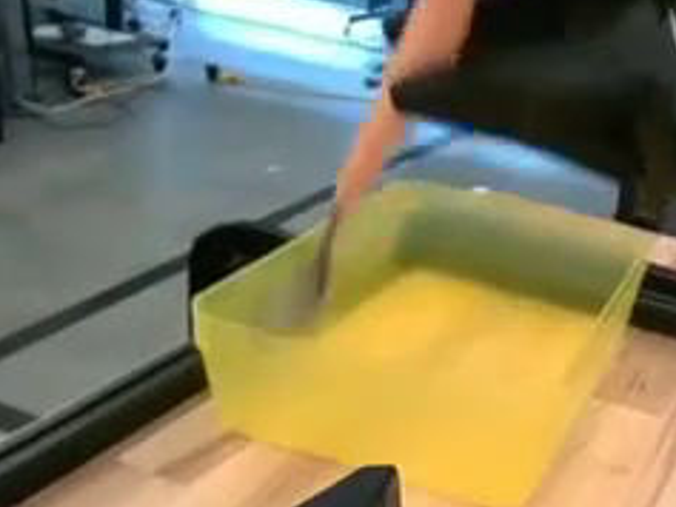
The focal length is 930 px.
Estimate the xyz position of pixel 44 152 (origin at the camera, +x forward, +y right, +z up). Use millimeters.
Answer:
(3389, -918, 316)

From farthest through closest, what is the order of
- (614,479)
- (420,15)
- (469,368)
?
(469,368), (614,479), (420,15)

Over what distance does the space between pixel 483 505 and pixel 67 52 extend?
150.84 inches

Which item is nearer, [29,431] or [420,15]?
[420,15]

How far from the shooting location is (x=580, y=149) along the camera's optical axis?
0.252 meters

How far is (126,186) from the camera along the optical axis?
10.375ft

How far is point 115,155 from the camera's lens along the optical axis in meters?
3.404

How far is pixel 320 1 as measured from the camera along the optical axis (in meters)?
5.210

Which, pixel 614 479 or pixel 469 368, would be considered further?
pixel 469 368

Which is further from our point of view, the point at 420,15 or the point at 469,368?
the point at 469,368

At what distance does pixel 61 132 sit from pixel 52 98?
1.046ft

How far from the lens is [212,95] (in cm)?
412.5

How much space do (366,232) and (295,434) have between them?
191 millimetres

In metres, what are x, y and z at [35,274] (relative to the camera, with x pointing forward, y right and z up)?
(2.560, -0.724, -0.064)

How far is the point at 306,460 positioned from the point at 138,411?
87 millimetres

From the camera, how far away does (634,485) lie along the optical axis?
443 millimetres

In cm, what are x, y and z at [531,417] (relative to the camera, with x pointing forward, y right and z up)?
(40.7, 8.7, -7.4)

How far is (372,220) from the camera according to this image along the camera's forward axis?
2.064 feet

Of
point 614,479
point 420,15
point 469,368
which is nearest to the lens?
point 420,15

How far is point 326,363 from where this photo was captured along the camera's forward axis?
440mm

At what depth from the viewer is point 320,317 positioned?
579 millimetres

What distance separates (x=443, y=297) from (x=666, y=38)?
0.427m

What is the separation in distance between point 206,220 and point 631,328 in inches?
94.23
